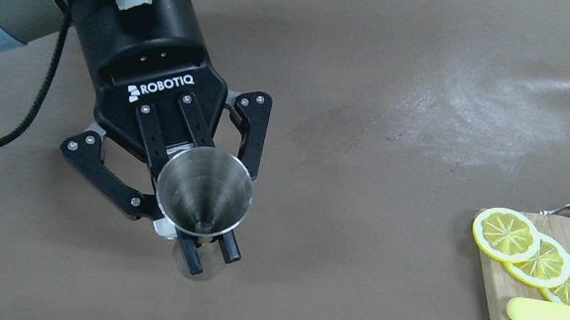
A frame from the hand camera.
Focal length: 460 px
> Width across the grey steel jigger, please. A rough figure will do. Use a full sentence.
The grey steel jigger is roughly 4 cm across.
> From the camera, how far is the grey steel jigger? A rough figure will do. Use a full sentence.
The grey steel jigger is at a depth of 23 cm.
